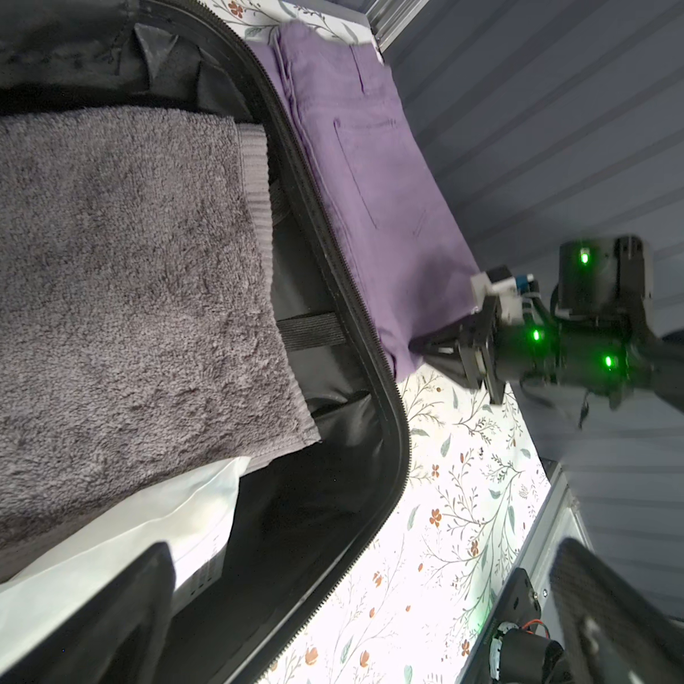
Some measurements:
[request] In an upside-down mirrored copy of this picture, flipped only top to bottom, which half holds the grey garment at column 52, row 352: right or left?
[reply] left
[request] Suppose a robot must pull the grey garment at column 52, row 352, not push it, so it ends up further off-centre in the image. Which side of the grey garment at column 52, row 352 should the gripper hold, right or left?
[reply] left
